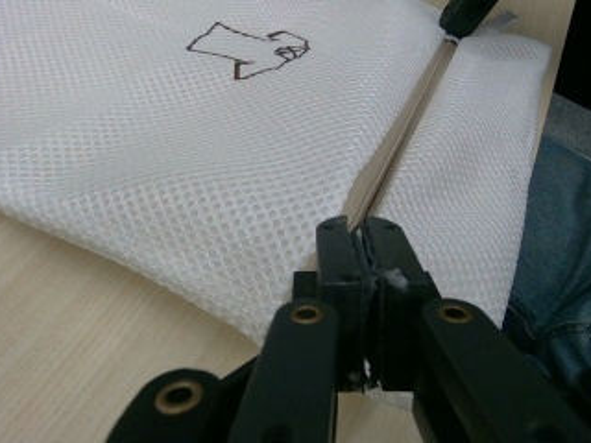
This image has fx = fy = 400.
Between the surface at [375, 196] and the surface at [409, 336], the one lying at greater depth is the surface at [375, 196].
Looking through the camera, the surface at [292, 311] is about 2.9 inches away.
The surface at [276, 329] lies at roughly 2.7 inches from the camera.
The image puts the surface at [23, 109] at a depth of 8.0 inches.
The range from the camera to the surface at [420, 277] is 3.2 inches.
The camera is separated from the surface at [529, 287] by 12.0 inches.
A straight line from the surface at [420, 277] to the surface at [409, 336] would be 0.5 inches long.
